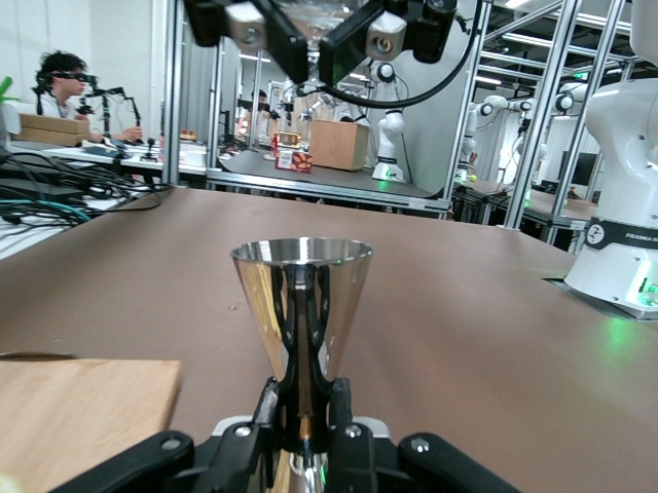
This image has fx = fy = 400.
the jigger at (302,308) depth - 5 in
greater camera distance (point (410,254), point (259,371)) - Point (410,254)
point (464,292) distance to camera - 27 in
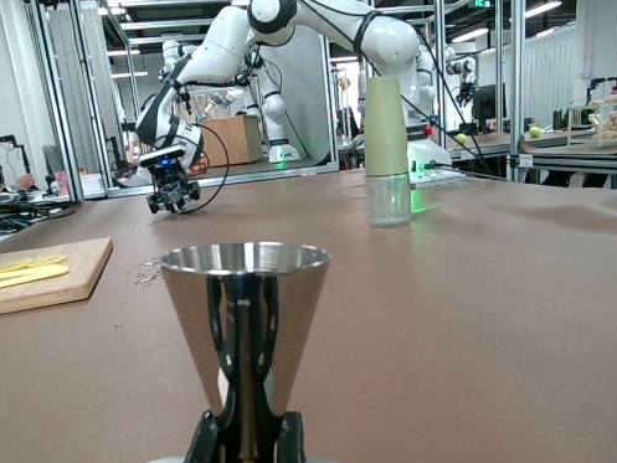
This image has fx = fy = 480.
the jigger at (242,308) depth - 5 in
greater camera distance (point (142,230), point (98,297)) - Point (142,230)
point (261,17) distance to camera - 42 in
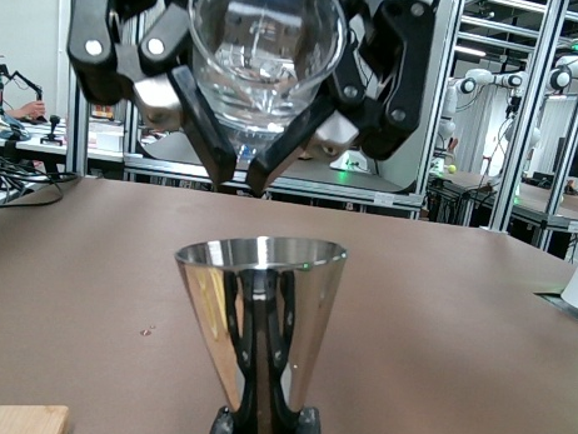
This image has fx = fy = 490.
the shiny steel measuring cup at (260,312) depth - 5 in
greater camera distance (point (81,170), point (350,293)) - Point (81,170)
point (305,428) distance to camera - 5 in
